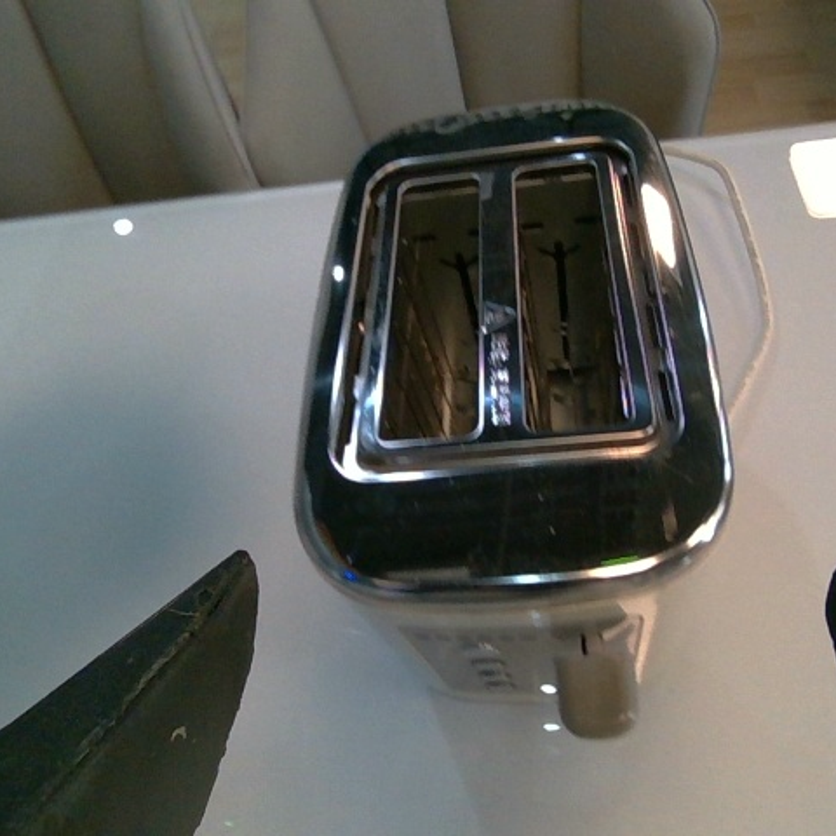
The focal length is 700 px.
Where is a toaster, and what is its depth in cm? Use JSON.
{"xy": [516, 460], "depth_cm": 22.9}
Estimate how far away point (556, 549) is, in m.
0.212
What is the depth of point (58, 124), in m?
0.757
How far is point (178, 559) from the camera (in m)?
0.444
